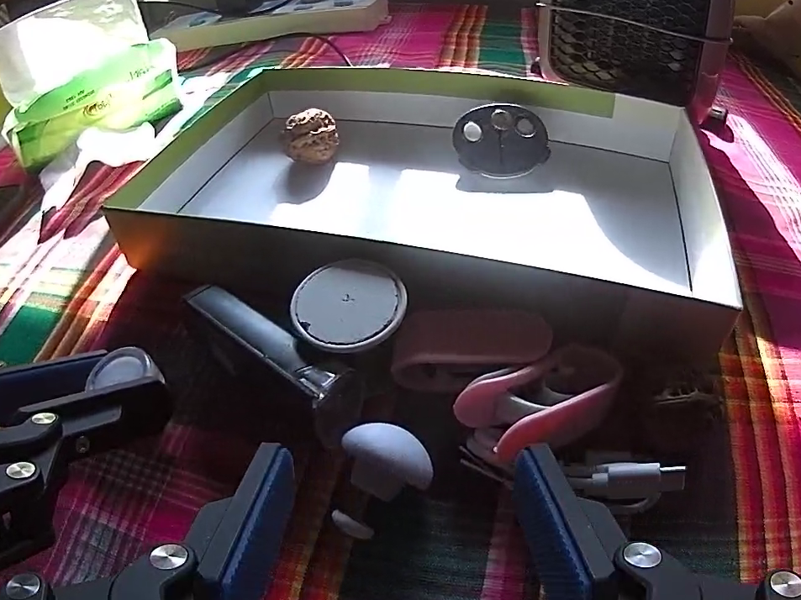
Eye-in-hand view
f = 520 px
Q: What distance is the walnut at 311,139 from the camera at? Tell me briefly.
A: Approximately 23.8 cm.
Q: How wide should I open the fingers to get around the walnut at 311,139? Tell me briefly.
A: About 2.9 cm across.
